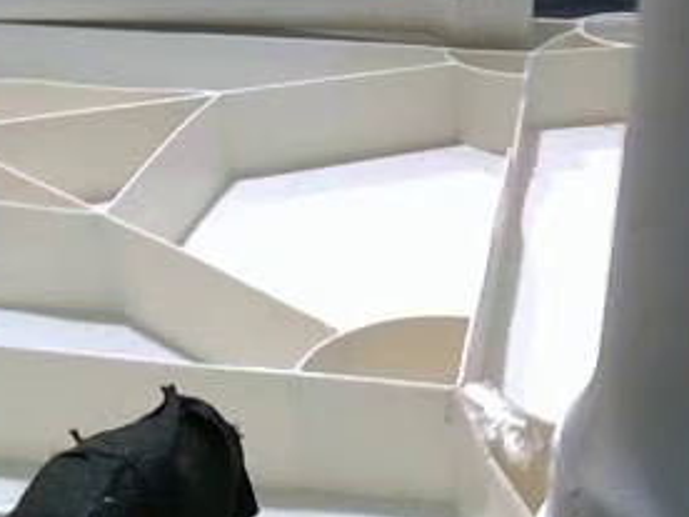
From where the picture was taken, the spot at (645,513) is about 14.7 centimetres away.
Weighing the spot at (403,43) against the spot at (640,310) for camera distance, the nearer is the spot at (640,310).
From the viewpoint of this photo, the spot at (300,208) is 37.6 centimetres away.
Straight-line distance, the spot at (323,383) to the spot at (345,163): 24.0 centimetres.
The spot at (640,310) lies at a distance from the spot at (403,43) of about 35.8 centimetres.
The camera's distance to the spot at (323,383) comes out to 18.5 centimetres.
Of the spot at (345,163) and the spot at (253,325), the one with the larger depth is the spot at (345,163).
